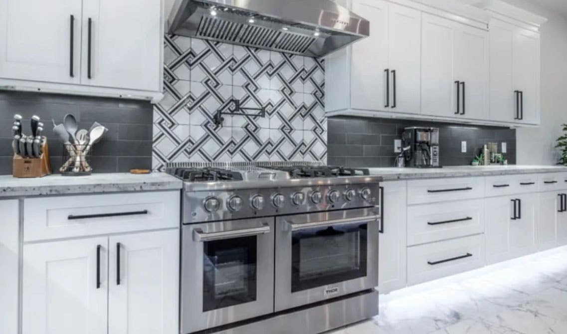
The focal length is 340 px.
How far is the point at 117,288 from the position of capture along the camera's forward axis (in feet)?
4.90

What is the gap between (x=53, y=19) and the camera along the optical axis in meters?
1.64

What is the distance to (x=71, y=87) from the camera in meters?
1.69

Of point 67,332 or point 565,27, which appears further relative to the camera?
point 565,27

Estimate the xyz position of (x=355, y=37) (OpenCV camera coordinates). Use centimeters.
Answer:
(48, -86, 226)

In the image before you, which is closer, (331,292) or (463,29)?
(331,292)

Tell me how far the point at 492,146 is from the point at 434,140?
1128 millimetres

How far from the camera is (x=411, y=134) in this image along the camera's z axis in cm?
298

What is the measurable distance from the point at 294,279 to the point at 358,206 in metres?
0.56

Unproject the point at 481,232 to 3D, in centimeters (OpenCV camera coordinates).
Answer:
(155, 51, 268)

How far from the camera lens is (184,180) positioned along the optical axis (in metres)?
1.62

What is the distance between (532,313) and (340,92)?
1927 mm

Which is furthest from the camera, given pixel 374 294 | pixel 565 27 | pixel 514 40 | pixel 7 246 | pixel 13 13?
pixel 565 27

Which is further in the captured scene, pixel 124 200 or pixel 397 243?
pixel 397 243

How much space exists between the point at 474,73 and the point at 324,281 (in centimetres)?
241

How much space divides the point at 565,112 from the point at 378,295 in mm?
4019

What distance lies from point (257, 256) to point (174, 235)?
1.37 ft

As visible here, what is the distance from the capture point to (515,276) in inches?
112

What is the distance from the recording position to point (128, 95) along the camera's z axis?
1.87 meters

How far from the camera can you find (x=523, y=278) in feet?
9.21

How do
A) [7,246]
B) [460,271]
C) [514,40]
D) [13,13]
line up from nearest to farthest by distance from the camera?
[7,246] → [13,13] → [460,271] → [514,40]

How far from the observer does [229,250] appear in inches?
65.9

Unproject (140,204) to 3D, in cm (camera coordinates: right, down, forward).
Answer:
(-64, 17, 153)
